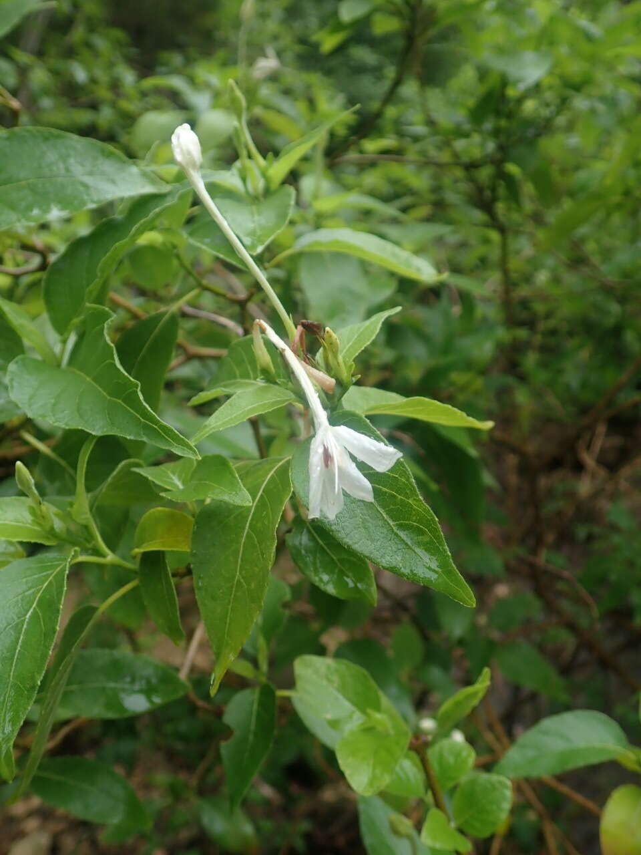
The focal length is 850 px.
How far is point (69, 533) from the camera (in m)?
0.219
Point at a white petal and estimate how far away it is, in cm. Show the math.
Location: (366, 448)
Endpoints: (331, 428), (394, 463)
Size in the image = sqrt((394 - 331)^2 + (463 - 428)^2) = 72 px
Actual size: about 1.4 cm
Depth = focal length * actual size / size in the image = 850 * 1.4 / 72 = 16.5 cm
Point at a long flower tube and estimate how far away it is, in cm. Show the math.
Location: (194, 177)
Endpoints: (173, 133), (293, 338)
Size in the image = sqrt((293 - 173)^2 + (338 - 133)^2) = 238 px
Actual size: about 5.5 cm
Depth = focal length * actual size / size in the image = 850 * 5.5 / 238 = 19.6 cm
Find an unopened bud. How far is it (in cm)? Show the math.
Location: (262, 351)
Endpoints: (254, 323), (270, 376)
Size in the image = sqrt((270 - 254)^2 + (376 - 323)^2) = 55 px
Actual size: about 1.3 cm
Depth = focal length * actual size / size in the image = 850 * 1.3 / 55 = 20.1 cm
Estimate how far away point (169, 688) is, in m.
0.259
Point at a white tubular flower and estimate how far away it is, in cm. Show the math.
Location: (334, 449)
Endpoints: (262, 320), (363, 500)
Size in the image = sqrt((363 - 262)^2 + (500 - 320)^2) = 206 px
Actual size: about 4.1 cm
Depth = focal length * actual size / size in the image = 850 * 4.1 / 206 = 16.9 cm
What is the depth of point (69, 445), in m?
0.247
